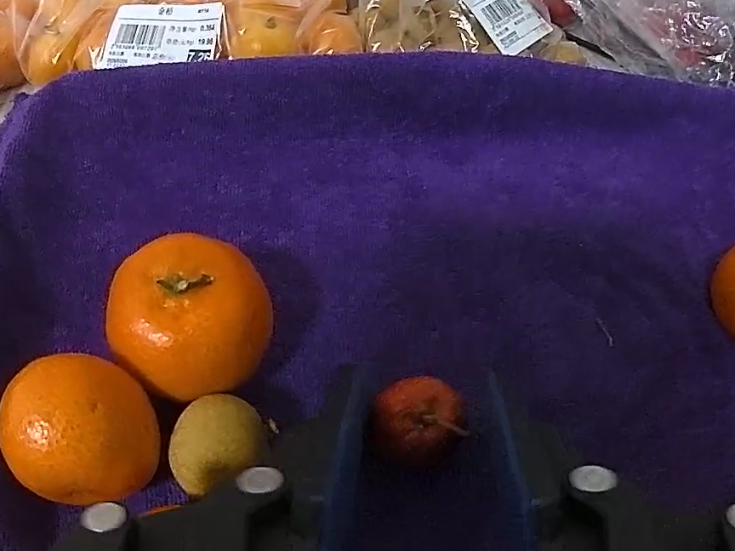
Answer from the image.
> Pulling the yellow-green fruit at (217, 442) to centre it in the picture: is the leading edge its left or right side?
right
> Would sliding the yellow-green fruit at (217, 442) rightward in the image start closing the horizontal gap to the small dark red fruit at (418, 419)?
yes
